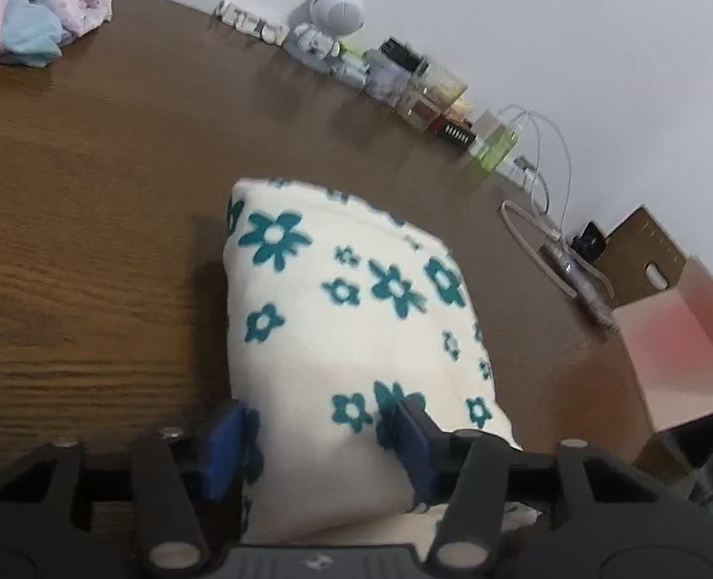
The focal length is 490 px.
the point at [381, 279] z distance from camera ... 20 cm.
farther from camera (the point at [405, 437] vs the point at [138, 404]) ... The point at [138, 404].
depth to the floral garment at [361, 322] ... 18 cm.
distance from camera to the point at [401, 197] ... 48 cm.
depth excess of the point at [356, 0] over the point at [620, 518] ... 56 cm.
